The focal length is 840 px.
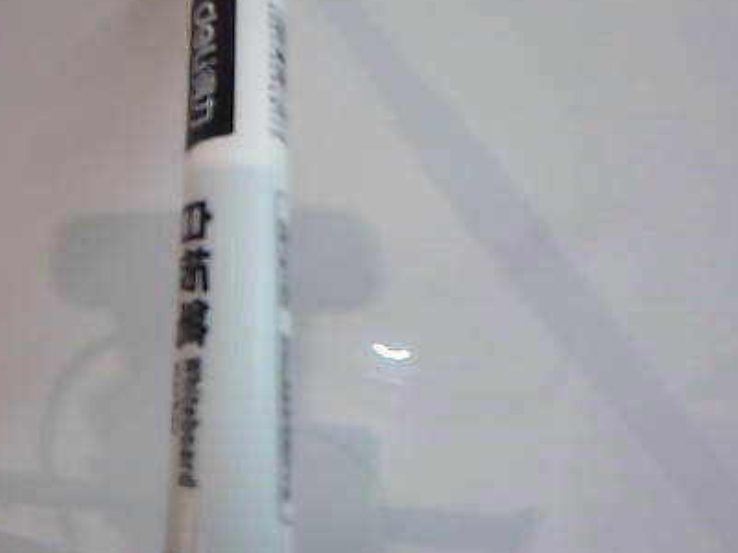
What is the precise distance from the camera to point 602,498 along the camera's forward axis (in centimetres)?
24.7

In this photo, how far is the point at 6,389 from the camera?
28.4cm

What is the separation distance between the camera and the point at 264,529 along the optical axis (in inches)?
3.71

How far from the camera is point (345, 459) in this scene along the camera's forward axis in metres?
0.264

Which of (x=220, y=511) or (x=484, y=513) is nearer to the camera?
(x=220, y=511)

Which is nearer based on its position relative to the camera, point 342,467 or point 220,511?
point 220,511

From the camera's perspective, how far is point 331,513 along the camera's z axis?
0.289 m

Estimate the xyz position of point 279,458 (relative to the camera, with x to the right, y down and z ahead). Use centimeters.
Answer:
(-1.1, 2.2, 10.2)

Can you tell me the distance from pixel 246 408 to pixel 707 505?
0.181m

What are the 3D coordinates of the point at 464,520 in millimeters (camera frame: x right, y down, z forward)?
(30, 79, 272)

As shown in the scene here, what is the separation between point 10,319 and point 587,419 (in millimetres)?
172

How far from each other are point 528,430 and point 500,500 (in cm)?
3.8

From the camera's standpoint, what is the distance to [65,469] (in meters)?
0.313

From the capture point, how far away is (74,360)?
261 mm

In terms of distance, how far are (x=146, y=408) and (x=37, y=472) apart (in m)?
0.082

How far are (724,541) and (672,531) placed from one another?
0.045 ft

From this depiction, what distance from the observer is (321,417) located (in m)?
0.252

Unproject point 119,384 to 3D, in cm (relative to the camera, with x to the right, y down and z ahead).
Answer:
(-8.0, 3.5, 26.5)

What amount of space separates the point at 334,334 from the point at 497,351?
0.043 m

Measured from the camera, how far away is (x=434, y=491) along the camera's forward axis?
0.869 feet
